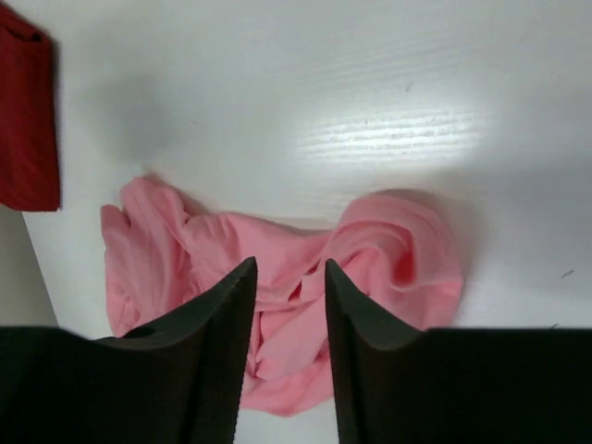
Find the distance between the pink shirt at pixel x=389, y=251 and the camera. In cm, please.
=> 22
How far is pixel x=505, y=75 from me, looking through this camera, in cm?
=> 19
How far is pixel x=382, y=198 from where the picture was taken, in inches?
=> 9
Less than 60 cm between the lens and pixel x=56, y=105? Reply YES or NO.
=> YES.
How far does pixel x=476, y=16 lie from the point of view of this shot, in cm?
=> 19
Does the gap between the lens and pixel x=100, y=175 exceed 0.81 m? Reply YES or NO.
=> NO.
